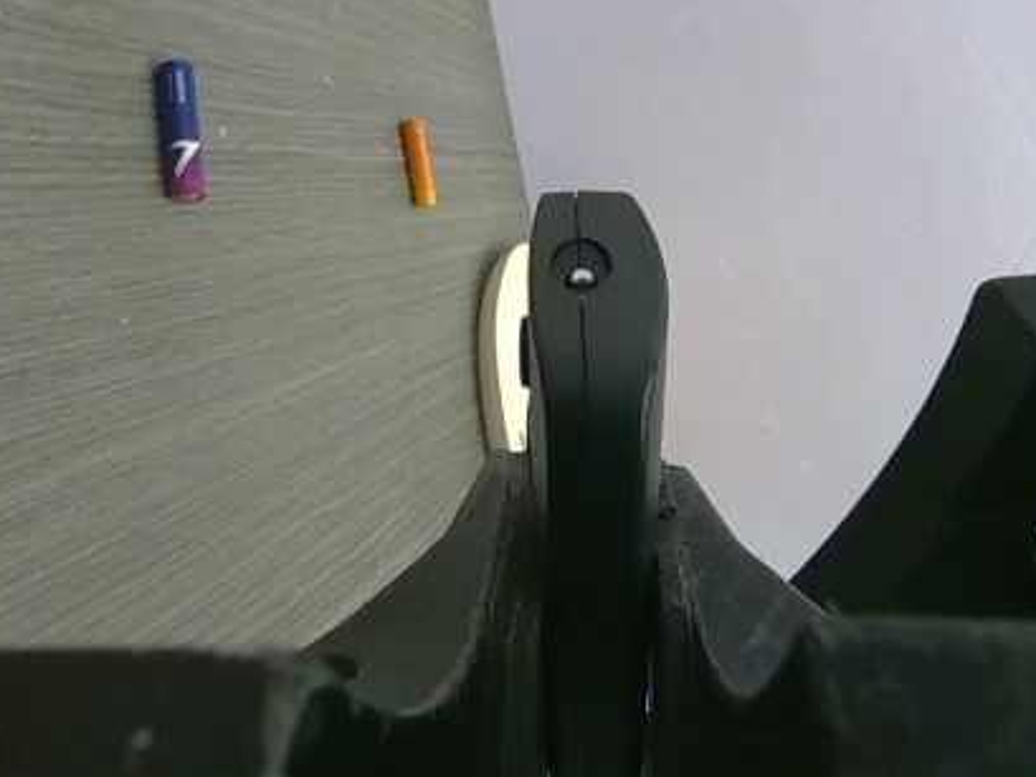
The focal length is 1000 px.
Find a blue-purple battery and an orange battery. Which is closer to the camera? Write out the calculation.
Blue-purple battery: at (176, 79), depth ≈ 30.1 cm
Orange battery: at (419, 158), depth ≈ 49.1 cm
Compare the depths: 30.1 < 49.1
Answer: blue-purple battery
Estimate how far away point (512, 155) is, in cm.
68.6
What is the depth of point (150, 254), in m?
0.288
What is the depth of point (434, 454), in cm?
46.7
